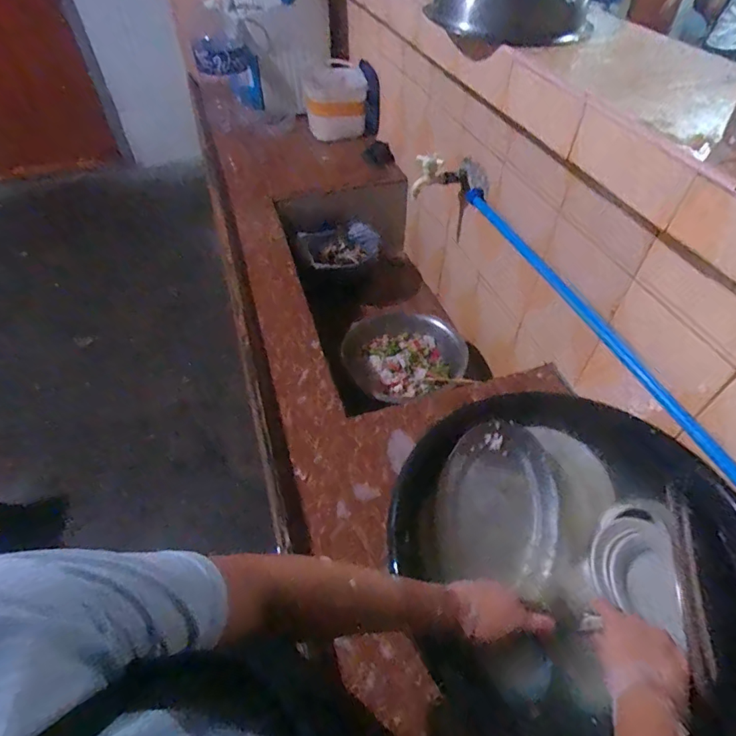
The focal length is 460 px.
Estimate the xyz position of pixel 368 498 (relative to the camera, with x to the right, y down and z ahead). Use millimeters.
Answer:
(1, 218, 768)

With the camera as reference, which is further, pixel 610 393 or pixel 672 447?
pixel 610 393

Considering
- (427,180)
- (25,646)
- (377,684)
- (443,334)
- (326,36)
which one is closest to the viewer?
(25,646)

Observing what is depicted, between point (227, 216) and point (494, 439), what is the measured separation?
1.019 meters

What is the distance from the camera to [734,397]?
61.7 centimetres

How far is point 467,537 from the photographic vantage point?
0.650 meters

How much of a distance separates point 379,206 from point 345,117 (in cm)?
37.4

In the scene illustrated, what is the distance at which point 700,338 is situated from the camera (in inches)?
25.70

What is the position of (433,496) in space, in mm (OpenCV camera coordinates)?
(96, 187, 668)

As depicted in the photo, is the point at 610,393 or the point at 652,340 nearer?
the point at 652,340

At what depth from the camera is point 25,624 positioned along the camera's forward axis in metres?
0.207

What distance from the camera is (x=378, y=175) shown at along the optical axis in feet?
5.040

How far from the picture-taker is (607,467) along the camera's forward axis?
0.731 m

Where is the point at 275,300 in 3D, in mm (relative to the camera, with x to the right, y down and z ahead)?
(-226, -164, 1125)

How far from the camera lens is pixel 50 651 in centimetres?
20.5

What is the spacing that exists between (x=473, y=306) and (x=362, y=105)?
92.5 centimetres

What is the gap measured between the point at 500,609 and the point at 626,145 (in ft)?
1.950

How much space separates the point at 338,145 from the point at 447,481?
1474mm

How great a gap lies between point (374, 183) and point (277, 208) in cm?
34.6

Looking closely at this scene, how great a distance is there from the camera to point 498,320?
122.2 centimetres

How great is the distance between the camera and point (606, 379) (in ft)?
2.751

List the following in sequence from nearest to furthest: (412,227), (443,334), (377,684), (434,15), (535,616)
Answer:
(535,616) < (377,684) < (434,15) < (443,334) < (412,227)

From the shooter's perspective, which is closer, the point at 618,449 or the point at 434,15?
the point at 618,449
